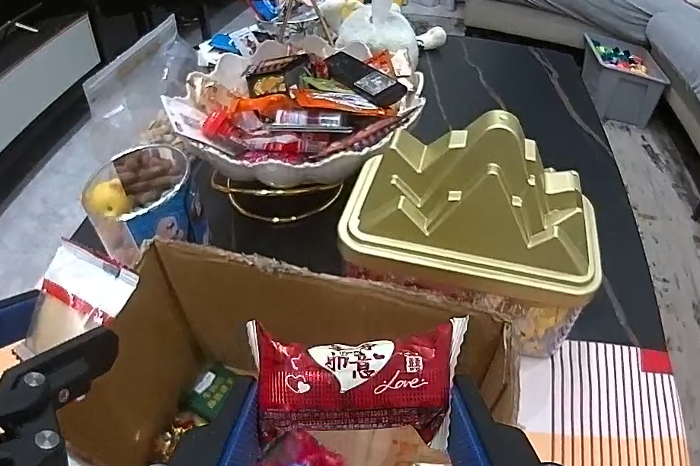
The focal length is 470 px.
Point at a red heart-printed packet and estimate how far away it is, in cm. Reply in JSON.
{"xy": [377, 382], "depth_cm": 10.6}
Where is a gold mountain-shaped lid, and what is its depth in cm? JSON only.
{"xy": [470, 211], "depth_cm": 31.7}
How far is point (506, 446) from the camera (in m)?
0.09
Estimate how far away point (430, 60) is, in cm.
79.0
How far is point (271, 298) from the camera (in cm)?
28.9
